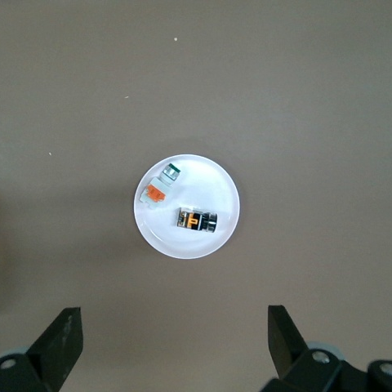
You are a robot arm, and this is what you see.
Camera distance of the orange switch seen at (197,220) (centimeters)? 54.0 cm
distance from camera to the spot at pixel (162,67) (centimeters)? 54.2 cm
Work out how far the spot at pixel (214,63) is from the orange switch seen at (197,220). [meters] 0.271 m
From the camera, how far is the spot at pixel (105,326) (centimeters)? 59.1 cm
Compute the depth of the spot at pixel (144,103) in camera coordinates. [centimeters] 54.9 cm
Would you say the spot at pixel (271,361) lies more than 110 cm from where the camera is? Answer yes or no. No
